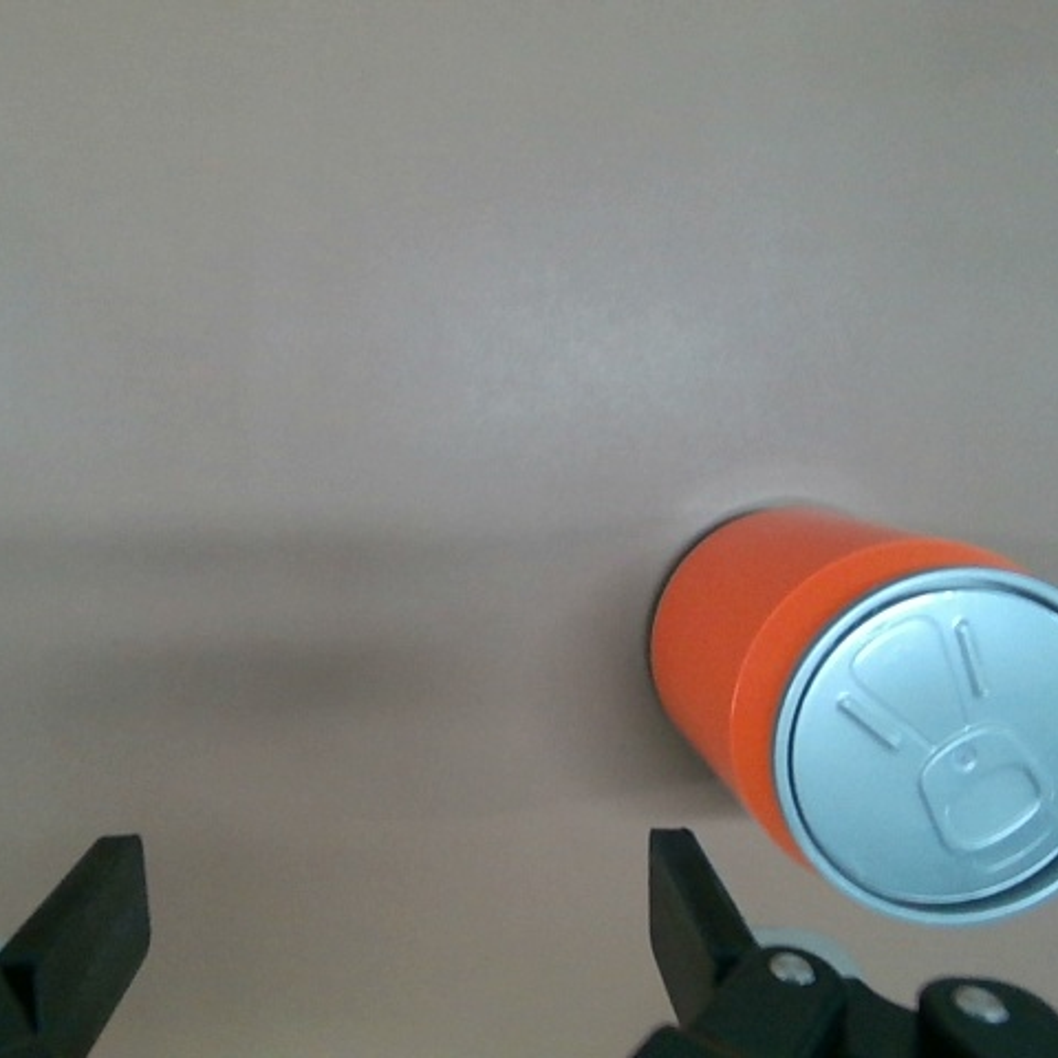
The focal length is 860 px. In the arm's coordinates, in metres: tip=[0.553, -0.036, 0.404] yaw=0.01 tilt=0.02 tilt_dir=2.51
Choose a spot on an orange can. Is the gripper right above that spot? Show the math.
Orange can: at (918, 710)
Going straight down, the gripper lands at: (444, 558)
Offset right in the picture ≈ 0.215 m
Offset up in the picture ≈ -0.043 m
Picture right, in the arm's axes = (cos(yaw), sin(yaw)) = (cos(0.01), sin(0.01)) = (1.000, 0.010)
Picture up, in the arm's axes = (-sin(yaw), cos(yaw)) = (-0.010, 1.000)
Move = offset right × picture right + offset up × picture up = 0.215 × (1.000, 0.010) + (-0.043) × (-0.010, 1.000) = (0.215, -0.041) m
New position = tip + move = (0.553, -0.036) + (0.215, -0.041) = (0.768, -0.077) m
Distance to move = √(0.215² + (-0.041)²) = 0.219 m
Lined up (within 0.02 m)? 0.219 ≥ 0.02, so no
